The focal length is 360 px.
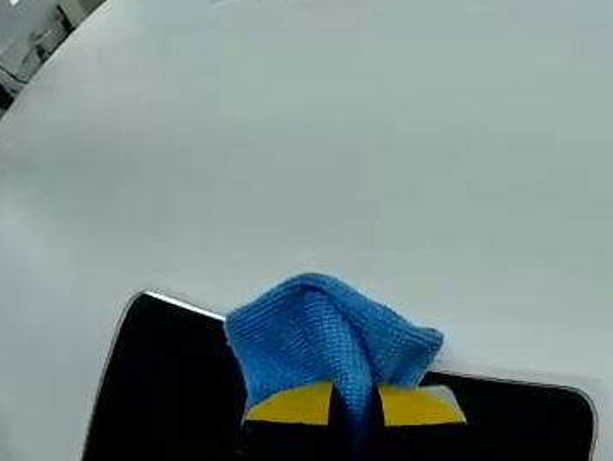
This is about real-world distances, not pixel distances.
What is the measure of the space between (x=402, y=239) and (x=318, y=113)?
98 millimetres

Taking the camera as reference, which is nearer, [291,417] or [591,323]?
[291,417]

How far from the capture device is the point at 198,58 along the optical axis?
0.28 meters

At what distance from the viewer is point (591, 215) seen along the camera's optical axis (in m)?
0.14

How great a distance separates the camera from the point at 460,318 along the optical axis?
5.32 inches

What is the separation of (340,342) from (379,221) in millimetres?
76

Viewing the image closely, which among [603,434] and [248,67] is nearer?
[603,434]

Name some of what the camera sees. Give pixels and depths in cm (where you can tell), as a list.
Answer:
- mirror (168, 391)
- cloth (325, 337): 10.7 cm

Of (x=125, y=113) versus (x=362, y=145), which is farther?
(x=125, y=113)

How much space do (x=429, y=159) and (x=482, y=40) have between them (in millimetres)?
126

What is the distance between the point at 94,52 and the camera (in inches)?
15.34

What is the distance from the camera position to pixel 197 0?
0.36m

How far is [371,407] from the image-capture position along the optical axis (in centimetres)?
10.0

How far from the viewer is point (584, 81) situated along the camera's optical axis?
6.87 inches

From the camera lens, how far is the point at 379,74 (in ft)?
0.70

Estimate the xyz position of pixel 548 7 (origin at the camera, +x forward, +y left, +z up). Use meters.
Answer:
(0.219, -0.211, 0.200)

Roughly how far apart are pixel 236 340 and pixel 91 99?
326 millimetres

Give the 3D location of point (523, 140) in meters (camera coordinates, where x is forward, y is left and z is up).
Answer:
(0.166, -0.117, 0.049)
